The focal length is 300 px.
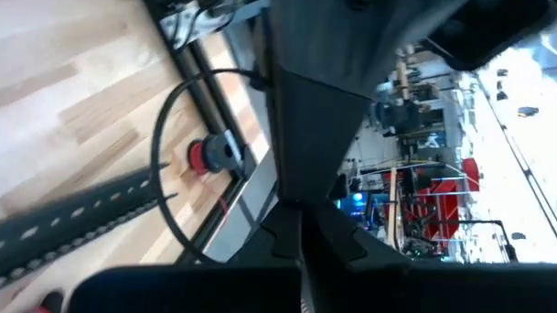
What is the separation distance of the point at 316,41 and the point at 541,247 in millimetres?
4740

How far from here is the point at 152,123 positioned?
45.0 centimetres

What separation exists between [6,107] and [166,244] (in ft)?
0.865

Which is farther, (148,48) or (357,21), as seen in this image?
(148,48)

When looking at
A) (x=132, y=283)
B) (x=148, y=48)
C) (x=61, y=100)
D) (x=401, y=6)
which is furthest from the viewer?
(x=148, y=48)

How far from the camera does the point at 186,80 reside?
0.515 meters

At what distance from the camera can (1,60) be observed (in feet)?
0.958

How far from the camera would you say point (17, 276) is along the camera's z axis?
28.0 cm

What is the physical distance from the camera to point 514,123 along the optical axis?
4.159 m

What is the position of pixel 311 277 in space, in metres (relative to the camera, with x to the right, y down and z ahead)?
(0.009, 0.035, 0.086)

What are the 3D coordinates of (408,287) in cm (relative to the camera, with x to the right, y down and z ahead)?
(1.7, 1.7, 3.8)

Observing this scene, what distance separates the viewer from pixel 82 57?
365 mm

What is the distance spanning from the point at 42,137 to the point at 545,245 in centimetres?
476.9

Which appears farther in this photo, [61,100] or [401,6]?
[61,100]

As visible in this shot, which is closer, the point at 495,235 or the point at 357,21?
the point at 357,21

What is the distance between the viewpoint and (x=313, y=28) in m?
0.087

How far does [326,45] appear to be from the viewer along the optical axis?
0.290 ft

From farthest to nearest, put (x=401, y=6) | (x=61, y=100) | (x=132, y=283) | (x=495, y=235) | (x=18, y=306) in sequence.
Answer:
1. (x=495, y=235)
2. (x=61, y=100)
3. (x=18, y=306)
4. (x=401, y=6)
5. (x=132, y=283)

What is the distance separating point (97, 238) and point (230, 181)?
0.280 metres

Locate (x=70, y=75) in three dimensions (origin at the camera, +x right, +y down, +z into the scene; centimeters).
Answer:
(-25.3, -9.8, 35.0)

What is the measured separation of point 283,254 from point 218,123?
525 millimetres

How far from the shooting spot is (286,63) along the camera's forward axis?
0.295 ft

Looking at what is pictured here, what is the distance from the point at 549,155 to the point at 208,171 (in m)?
4.755
